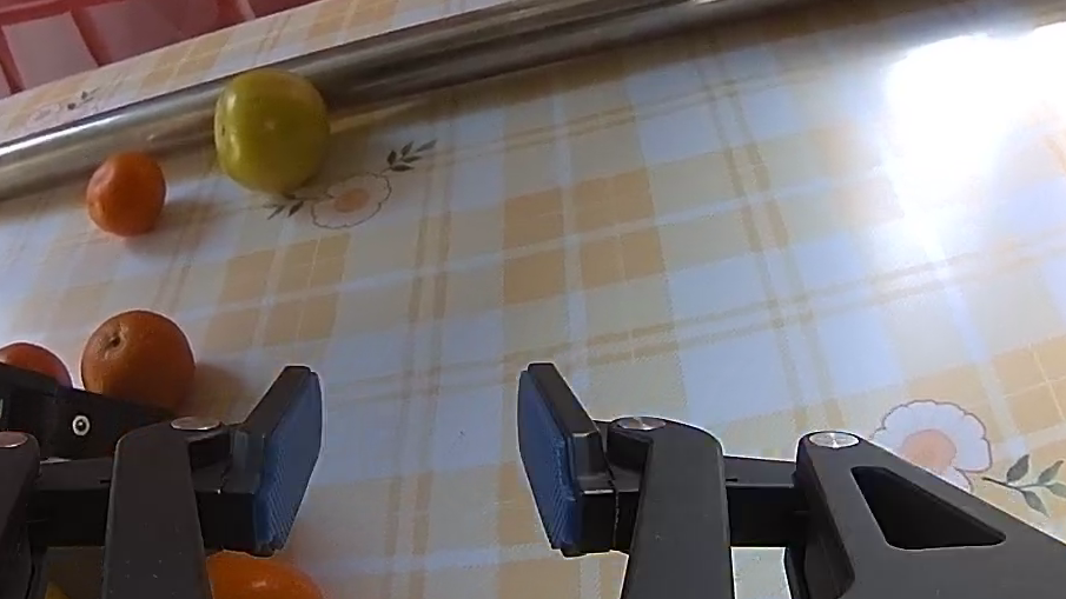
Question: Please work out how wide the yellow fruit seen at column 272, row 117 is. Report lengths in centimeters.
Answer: 4.3 centimeters

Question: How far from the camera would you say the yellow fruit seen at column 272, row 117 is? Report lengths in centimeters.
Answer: 32.3 centimeters

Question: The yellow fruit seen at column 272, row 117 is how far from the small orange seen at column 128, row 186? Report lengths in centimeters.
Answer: 7.2 centimeters

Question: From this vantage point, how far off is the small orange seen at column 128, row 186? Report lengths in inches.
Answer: 13.6 inches

